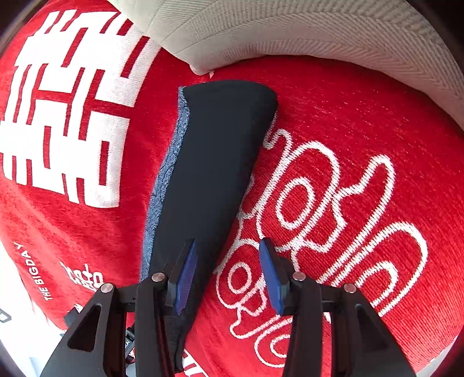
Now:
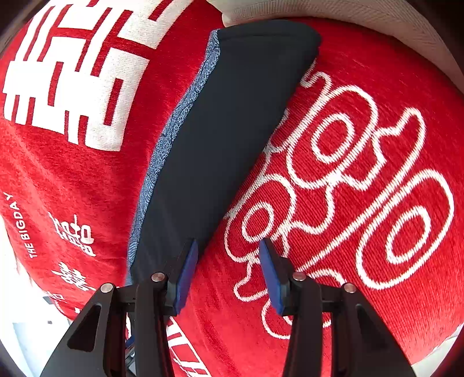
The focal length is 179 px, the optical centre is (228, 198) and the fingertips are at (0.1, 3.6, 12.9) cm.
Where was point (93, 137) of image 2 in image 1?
[92, 196]
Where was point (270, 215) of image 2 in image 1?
[248, 273]
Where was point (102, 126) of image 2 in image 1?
[98, 186]
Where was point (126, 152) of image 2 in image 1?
[124, 206]
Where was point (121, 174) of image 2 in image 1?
[123, 226]
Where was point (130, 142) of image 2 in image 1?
[126, 198]
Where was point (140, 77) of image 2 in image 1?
[124, 136]
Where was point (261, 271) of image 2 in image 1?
[248, 316]
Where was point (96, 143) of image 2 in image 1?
[95, 201]
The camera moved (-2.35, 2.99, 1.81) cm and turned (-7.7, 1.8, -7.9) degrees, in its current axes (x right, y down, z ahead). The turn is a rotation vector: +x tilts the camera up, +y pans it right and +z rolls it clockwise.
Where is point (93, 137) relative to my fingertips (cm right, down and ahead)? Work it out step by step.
In image 1: (92, 196)
Lens distortion: too large to triangulate
Depth by eye: about 21.3 cm
Right of the camera: about -21.5 cm
Down from the camera: about -9.7 cm
From the fingertips = (right, down, depth) - fingertips = (-21.5, -9.7, 21.3) - (0.1, 3.6, 12.9) = (-21.6, -13.3, 8.4) cm
Between the fingers? no
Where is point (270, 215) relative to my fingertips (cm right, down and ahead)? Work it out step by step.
In image 1: (248, 273)
Lens distortion: small
Without the rotation = (248, 273) rotated by (7.7, -1.8, 7.9) degrees = (233, 248)
Disparity in x = 233 - 270 = -37 px
Pixels from centre = 233 - 228 = 5 px
Depth = (focal length * move right - pixels from centre * move ahead) / disparity = (179 * (-2.35) - 5 * 1.81) / (-37) = (-420.65 - 9.05) / (-37) = -429.7 / (-37) = 11.6 cm
Right of the camera = (x - centre x) * depth / focal length = (270 - 228) * 11.6 / 179 = 2.7 cm
Down from the camera = (y - centre y) * depth / focal length = (215 - 198) * 11.6 / 179 = 1.1 cm
From the fingertips = (right, down, depth) - fingertips = (2.7, 1.1, 11.6) - (0.1, 3.6, 12.9) = (2.6, -2.5, -1.3) cm
Between the fingers? no
